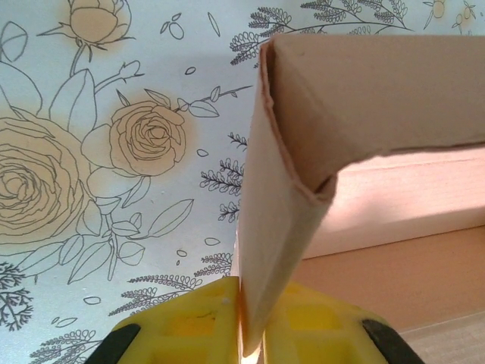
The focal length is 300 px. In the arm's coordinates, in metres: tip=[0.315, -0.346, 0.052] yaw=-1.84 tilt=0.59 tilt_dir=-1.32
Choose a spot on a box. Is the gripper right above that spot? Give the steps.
Box: pixel (364, 98)
Where the gripper would land: (208, 253)
Gap right in the picture ≈ 0.006 m
Gap up in the picture ≈ 0.056 m
Picture right, in the arm's axes = (cos(yaw), sin(yaw)) = (cos(-1.84), sin(-1.84)) = (-0.266, -0.964)
Picture up, in the arm's axes = (-sin(yaw), cos(yaw)) = (0.964, -0.266)
Move = gap right × picture right + gap up × picture up = 0.006 × (-0.266, -0.964) + 0.056 × (0.964, -0.266) = (0.052, -0.021) m
Target = tip + move = (0.315, -0.346) + (0.052, -0.021) = (0.367, -0.367) m
Distance to move = √(0.052² + (-0.021)²) = 0.056 m
Lined up (within 0.02 m)? 0.056 ≥ 0.02, so no
